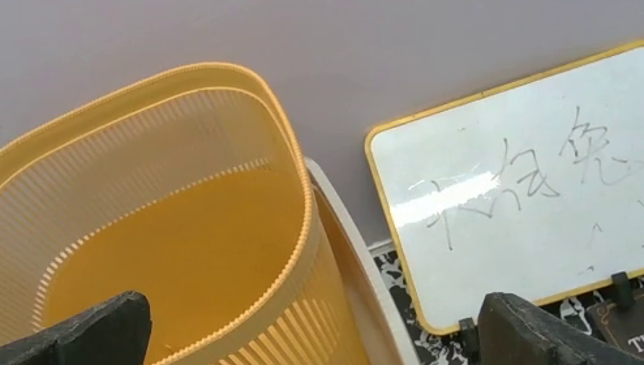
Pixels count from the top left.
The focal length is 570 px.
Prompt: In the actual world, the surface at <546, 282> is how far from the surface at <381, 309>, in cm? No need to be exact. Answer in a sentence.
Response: The distance of the surface at <546, 282> from the surface at <381, 309> is about 22 cm.

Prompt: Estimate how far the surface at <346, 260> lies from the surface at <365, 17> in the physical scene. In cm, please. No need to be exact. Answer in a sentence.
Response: The surface at <365, 17> and the surface at <346, 260> are 20 cm apart.

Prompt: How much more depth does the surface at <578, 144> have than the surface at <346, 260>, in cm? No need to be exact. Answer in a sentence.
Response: The additional distance from the camera to the surface at <578, 144>, beyond the surface at <346, 260>, is 10 cm.

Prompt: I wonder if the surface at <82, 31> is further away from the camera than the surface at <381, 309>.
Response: yep

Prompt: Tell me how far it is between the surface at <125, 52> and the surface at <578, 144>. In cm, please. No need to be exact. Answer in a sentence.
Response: Between the surface at <125, 52> and the surface at <578, 144>, the distance is 41 cm.

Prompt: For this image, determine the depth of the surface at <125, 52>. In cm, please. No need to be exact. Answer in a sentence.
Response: The distance from the camera to the surface at <125, 52> is 46 cm.

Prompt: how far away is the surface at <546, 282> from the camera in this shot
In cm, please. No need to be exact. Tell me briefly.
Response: The surface at <546, 282> sits 52 cm from the camera.

